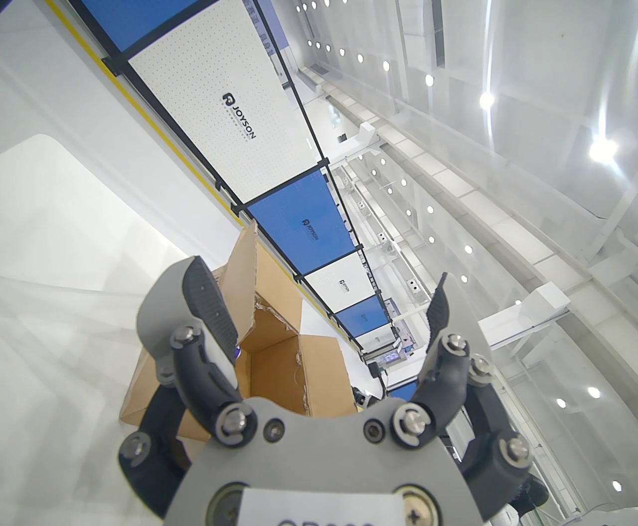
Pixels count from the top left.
(1) farther from camera: the box at 279,348 than the point at 309,82?
Solution: no
(2) Estimate the distance between the camera and the point at 522,244. A rough figure will do.
Solution: 5.0 meters
(3) delta depth the point at 484,55 vs the point at 266,198? A rough figure will do.
Solution: 1.3 meters
(4) How far into the scene is the point at 533,115, counting from the camera? A rough figure will do.
Solution: 3.9 meters
